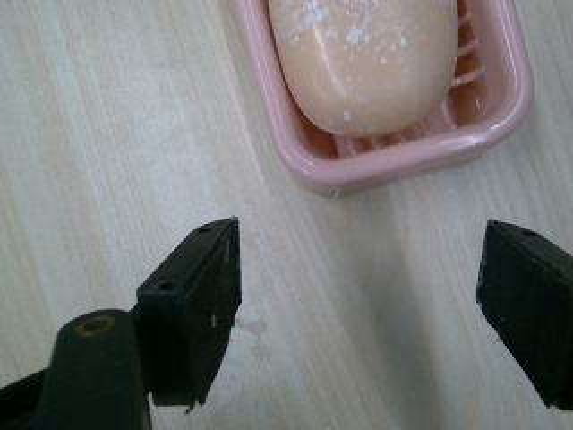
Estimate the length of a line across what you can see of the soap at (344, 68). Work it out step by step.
Real span ≈ 5.2 cm
Endpoints: (282, 68), (453, 68)
Span in the image = 453 − 282 = 171 px
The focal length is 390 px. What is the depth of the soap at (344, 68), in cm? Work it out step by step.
Distance = focal length × real span ÷ span in the image = 390 × 5.2 ÷ 171 = 11.9 cm
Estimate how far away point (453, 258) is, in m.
0.152
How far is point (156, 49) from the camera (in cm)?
16.0
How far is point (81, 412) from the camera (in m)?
0.048
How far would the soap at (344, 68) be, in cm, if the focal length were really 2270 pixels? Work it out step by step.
Distance = focal length × real span ÷ span in the image = 2270 × 5.2 ÷ 171 = 69.0 cm
